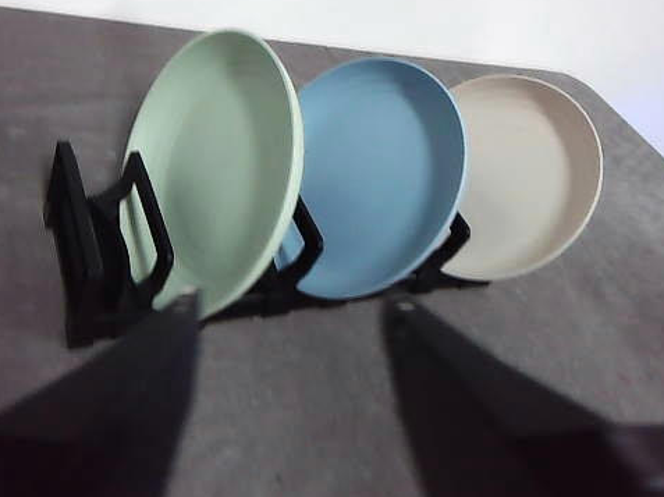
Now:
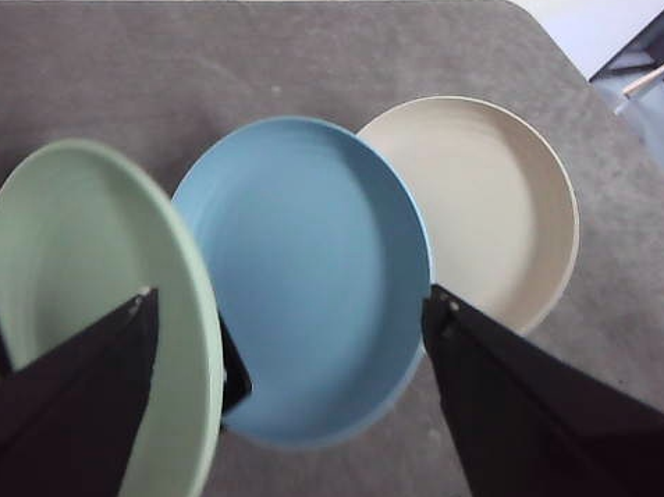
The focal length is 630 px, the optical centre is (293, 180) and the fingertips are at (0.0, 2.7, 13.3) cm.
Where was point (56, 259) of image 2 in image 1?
[187, 136]
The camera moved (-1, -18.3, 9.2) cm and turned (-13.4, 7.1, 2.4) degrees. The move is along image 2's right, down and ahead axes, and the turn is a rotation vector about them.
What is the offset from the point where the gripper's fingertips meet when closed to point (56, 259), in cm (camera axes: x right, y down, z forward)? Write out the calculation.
Same point in image 1: (187, 136)
Lens distortion: small
Without the rotation = (187, 136) rotated by (13.4, -7.1, -2.4) degrees = (92, -15)
Disparity in y = -15 - 259 = -274 px
Pixels from centre = -15 - 180 = -195 px
Depth = (focal length · move down - pixels from centre · move ahead) / disparity = (630 · (-18.3) - (-195) · 9.2) / (-274) = (-11529 - (-1794)) / (-274) = -9735 / (-274) = 35.5 cm
Right of the camera = (x - centre x) · depth / focal length = (56 - 293) · 35.5 / 630 = -13.4 cm
Down from the camera = (y - centre y) · depth / focal length = (259 - 180) · 35.5 / 630 = 4.5 cm
From the fingertips = (right, down, depth) - fingertips = (-13.4, 4.5, 35.5) - (0.0, 2.7, 13.3) = (-13.4, 1.8, 22.2) cm
Would the fingertips close on that exact spot? no
